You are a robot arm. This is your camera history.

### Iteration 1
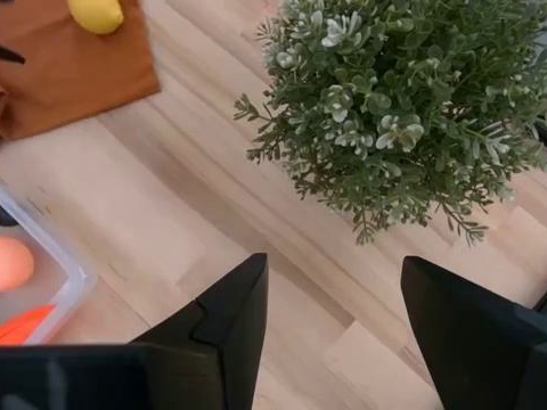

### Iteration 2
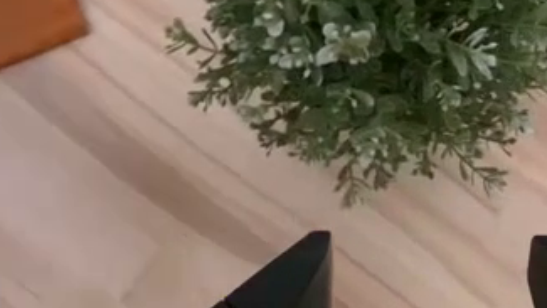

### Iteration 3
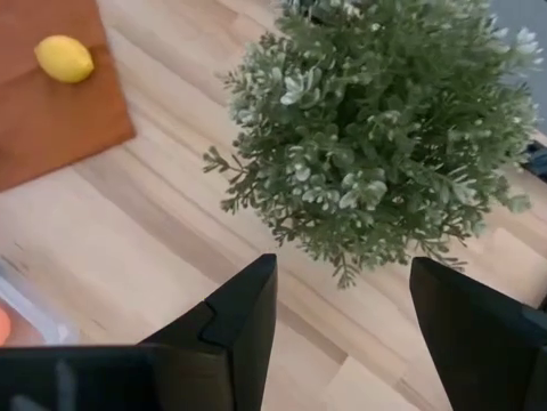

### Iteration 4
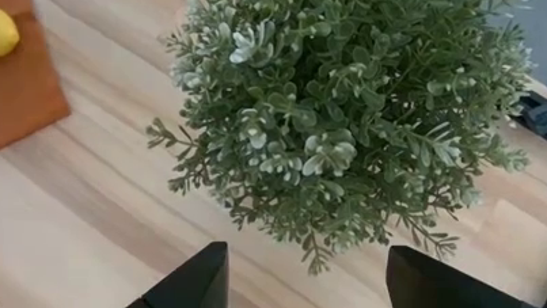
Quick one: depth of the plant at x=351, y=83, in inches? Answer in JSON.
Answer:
{"value_in": 6.9}
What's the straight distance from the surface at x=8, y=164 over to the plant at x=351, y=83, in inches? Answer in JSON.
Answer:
{"value_in": 13.4}
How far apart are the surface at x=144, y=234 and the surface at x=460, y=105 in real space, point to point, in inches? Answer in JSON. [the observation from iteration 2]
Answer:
{"value_in": 10.2}
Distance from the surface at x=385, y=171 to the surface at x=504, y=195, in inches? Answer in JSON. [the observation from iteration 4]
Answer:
{"value_in": 8.2}
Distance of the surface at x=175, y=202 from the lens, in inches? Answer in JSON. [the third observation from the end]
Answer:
{"value_in": 16.0}
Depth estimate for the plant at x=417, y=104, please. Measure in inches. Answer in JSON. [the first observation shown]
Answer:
{"value_in": 7.0}
